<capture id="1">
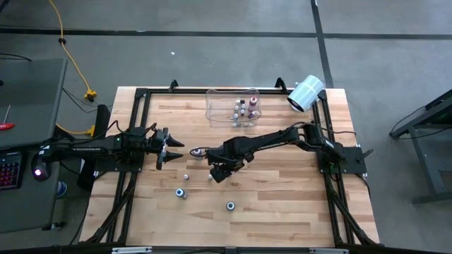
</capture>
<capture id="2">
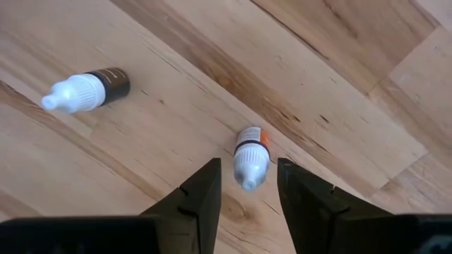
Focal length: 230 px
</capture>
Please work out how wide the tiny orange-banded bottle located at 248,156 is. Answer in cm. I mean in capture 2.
1.8 cm
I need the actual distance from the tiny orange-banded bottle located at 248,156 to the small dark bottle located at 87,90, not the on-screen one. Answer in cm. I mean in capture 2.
8.2 cm
